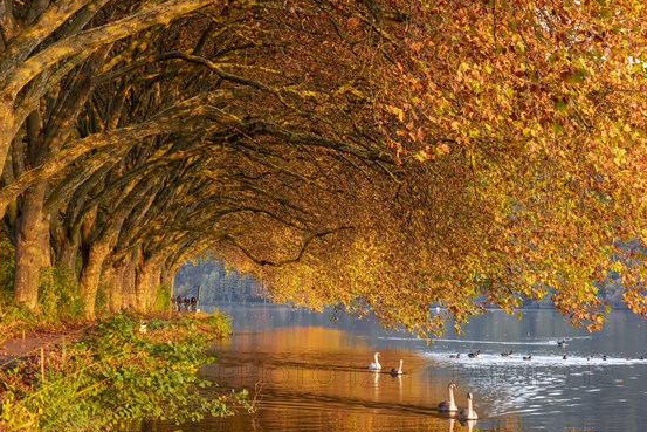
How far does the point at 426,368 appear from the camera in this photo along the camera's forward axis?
5449 centimetres

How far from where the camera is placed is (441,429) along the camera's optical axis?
28.8 metres

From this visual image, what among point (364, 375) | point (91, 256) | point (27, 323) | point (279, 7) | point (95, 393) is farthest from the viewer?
point (364, 375)

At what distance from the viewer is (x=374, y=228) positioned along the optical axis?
29956mm

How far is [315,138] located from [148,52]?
26.0 feet

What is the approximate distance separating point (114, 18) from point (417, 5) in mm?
13407

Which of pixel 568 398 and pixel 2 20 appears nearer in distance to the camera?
pixel 2 20

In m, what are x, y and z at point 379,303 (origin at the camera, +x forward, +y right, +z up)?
(36.38, 1.90, -2.97)

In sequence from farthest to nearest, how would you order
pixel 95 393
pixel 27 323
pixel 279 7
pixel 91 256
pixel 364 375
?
pixel 364 375 > pixel 91 256 > pixel 27 323 > pixel 279 7 > pixel 95 393

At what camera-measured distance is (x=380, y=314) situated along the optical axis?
117 feet

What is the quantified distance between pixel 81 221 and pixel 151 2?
57.6 ft

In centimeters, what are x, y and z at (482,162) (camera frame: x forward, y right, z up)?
(2013, 298, 101)

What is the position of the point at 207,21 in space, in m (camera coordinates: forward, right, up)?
(31.15, -3.35, 5.62)

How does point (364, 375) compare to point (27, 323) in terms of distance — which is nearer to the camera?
point (27, 323)

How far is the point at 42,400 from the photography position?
16076mm

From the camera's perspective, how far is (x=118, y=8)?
2950cm

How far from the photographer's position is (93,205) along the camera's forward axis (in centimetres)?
3373

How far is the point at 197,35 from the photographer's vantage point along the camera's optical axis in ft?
104

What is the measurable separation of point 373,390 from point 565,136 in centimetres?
2311

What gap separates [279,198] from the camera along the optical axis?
129 ft

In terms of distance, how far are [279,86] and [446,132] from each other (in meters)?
8.17

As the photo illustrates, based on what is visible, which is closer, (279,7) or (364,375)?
(279,7)

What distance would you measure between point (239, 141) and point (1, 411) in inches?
689
